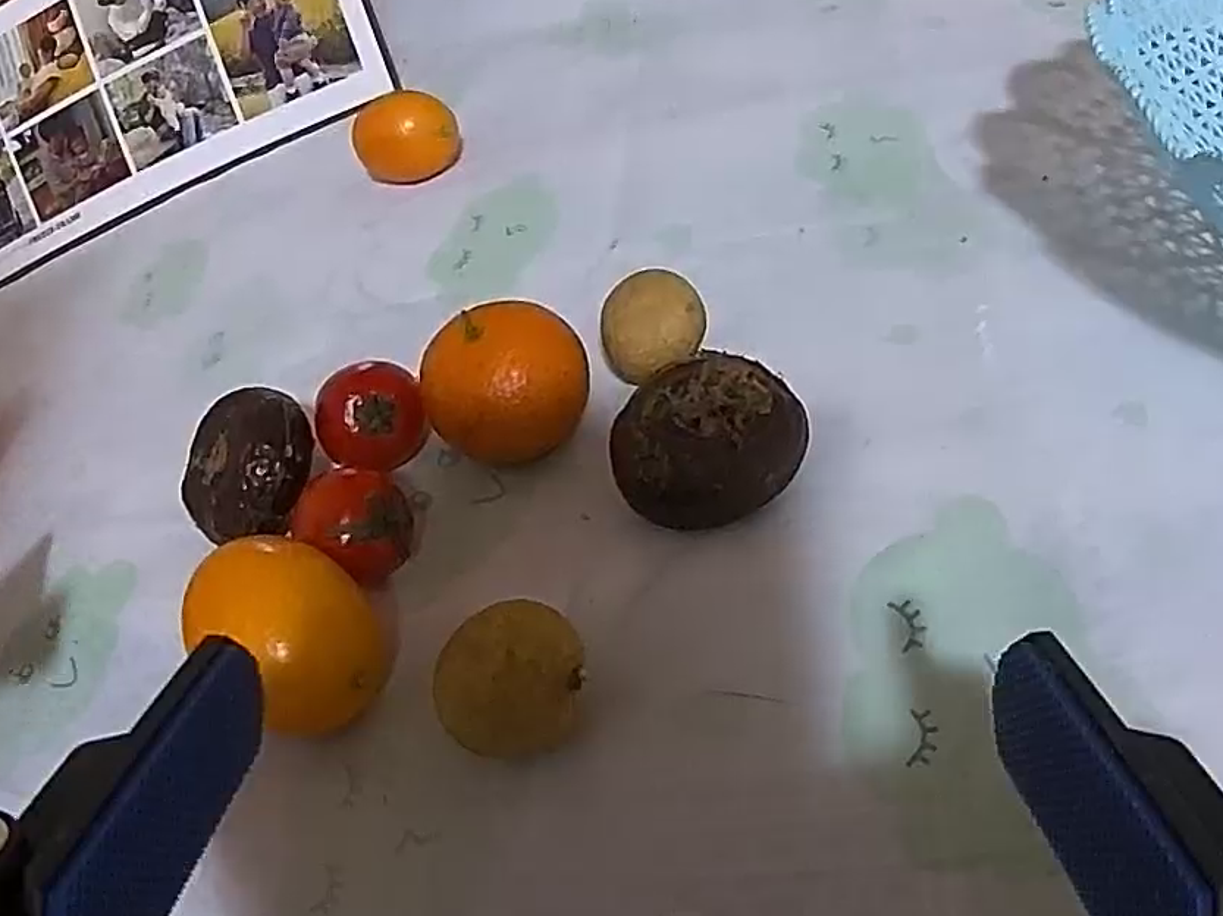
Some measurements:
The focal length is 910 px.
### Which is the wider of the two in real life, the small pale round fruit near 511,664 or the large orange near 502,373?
the large orange

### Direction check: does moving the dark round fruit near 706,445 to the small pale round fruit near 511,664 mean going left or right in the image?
left

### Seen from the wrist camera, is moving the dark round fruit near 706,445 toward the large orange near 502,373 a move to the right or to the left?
left

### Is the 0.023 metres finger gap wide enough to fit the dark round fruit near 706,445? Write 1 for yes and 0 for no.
0

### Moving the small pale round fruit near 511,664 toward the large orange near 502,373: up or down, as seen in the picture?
up

